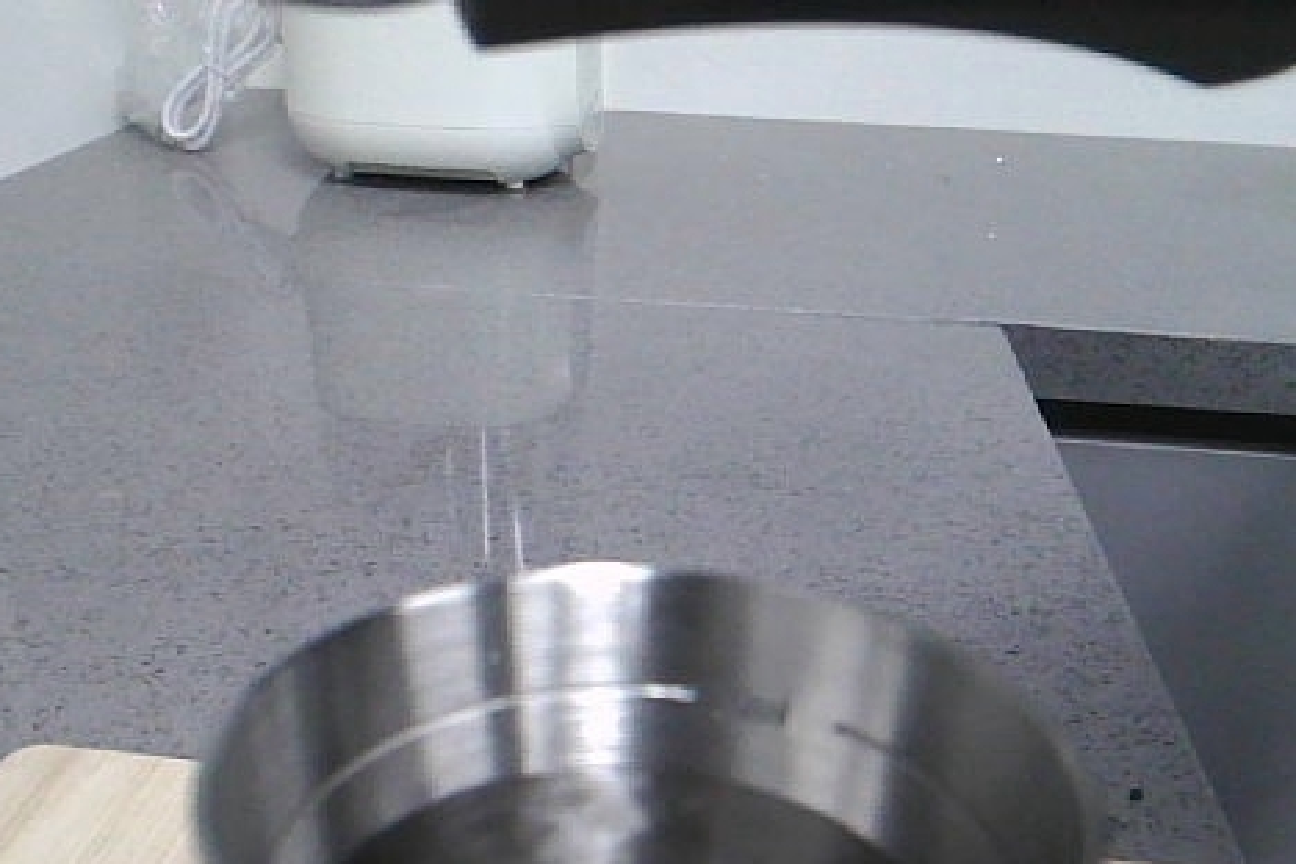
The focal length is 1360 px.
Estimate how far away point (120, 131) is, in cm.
106.2
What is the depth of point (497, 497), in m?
0.508
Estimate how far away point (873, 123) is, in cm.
123.2
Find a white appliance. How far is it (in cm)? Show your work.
Pixel: (394, 95)
Edge pixels: (290, 81), (597, 101)
Size in pixels = √((597 - 290)² + (101 - 81)²) = 308 px
True size ≈ 20.6 cm
Distance from the camera = focal length · true size / size in pixels = 1360 · 20.6 / 308 = 91.0 cm
